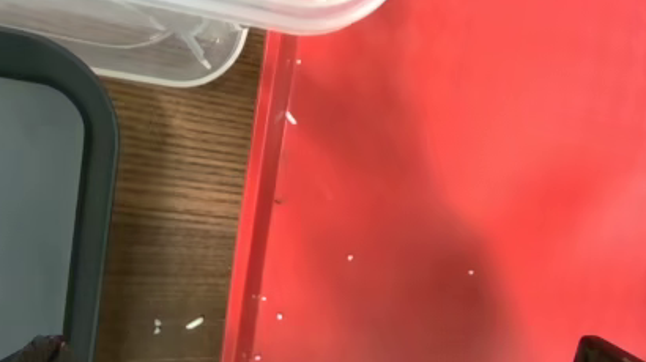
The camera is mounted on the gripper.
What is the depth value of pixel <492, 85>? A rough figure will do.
approx. 22 centimeters

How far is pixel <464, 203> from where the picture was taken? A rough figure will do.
approx. 22 centimeters

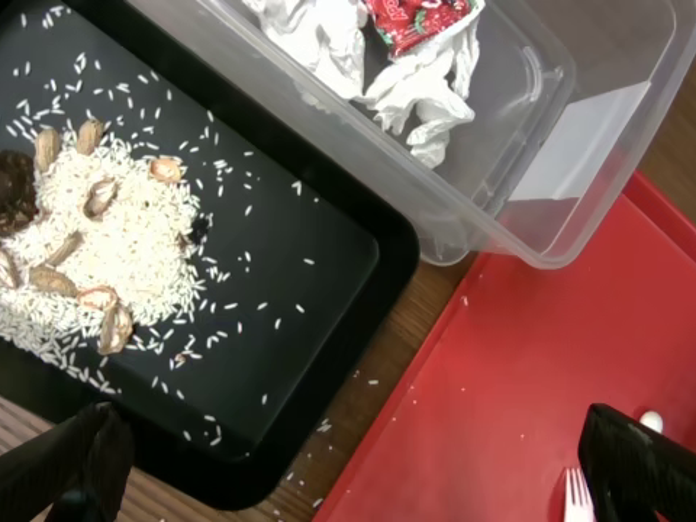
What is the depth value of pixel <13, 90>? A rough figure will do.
approx. 25 centimeters

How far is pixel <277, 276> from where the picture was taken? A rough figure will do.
approx. 29 centimeters

